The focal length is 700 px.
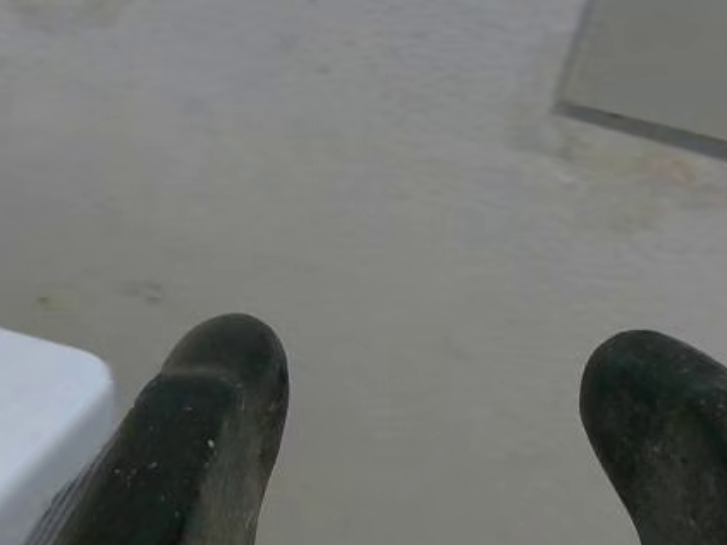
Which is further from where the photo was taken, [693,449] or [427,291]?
[427,291]

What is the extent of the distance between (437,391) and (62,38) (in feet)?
0.939

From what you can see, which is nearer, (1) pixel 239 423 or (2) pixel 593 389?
(1) pixel 239 423

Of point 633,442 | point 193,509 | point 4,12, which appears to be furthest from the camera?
point 4,12

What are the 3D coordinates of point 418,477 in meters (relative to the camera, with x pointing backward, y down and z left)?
(-0.441, 0.131, -0.035)

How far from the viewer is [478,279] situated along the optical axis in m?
0.381

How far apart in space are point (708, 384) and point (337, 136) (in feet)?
1.013

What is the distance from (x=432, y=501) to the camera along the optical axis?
446 mm

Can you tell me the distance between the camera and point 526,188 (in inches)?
14.02

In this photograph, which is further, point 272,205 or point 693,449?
point 272,205

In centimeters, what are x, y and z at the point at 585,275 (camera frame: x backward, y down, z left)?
(-36.7, 0.2, -11.8)

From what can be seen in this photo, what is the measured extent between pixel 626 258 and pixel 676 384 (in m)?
0.298

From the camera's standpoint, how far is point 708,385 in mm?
76

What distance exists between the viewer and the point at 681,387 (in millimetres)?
78

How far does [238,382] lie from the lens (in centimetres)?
7.9

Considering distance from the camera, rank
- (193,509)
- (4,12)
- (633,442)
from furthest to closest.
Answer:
(4,12)
(633,442)
(193,509)

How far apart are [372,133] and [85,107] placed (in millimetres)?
163

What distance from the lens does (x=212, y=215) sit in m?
0.403

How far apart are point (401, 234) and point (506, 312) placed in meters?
0.073

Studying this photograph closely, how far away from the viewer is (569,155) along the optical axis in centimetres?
34.5

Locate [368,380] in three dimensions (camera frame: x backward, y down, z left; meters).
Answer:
(-0.422, 0.066, -0.003)

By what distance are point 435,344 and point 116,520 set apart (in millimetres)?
350

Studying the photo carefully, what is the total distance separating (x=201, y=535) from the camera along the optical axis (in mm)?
63
